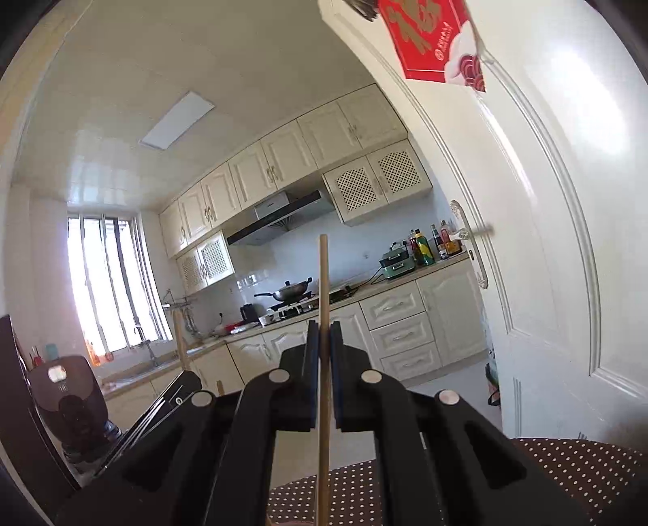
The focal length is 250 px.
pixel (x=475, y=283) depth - 55.5 in
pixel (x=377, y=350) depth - 63.7 in
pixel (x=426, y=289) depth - 59.4 in
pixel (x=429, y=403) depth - 2.7 in
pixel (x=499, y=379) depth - 23.4 in
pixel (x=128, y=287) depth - 70.8 in
